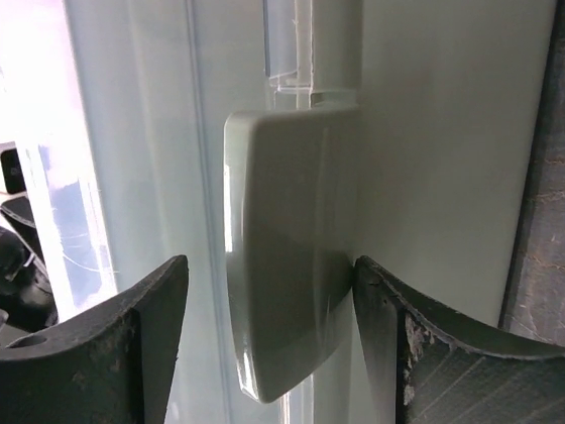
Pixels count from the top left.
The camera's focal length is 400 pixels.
<question>What distance separates the surface at [495, 166] from the surface at [321, 325]?
A: 4.0 centimetres
B: 10.5 centimetres
C: 6.5 centimetres
D: 16.9 centimetres</question>
<answer>B</answer>
<question>how far away is the surface at [488, 125] from the camera in this shot
A: 26.2 centimetres
B: 16.4 centimetres</question>
<answer>B</answer>
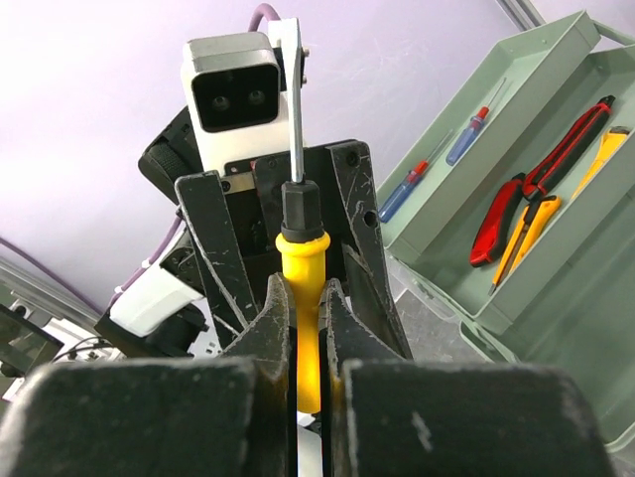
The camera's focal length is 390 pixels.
<question>What distance separates the surface at [317, 66] from the surface at [229, 191]?
A: 17.0 centimetres
B: 62.0 centimetres
C: 118.1 centimetres
D: 32.5 centimetres</question>
<answer>B</answer>
<question>how far away is the surface at [600, 211] from the camera in this shot
A: 39.6 centimetres
B: 86.4 centimetres
C: 411.0 centimetres
D: 188.4 centimetres</question>
<answer>A</answer>
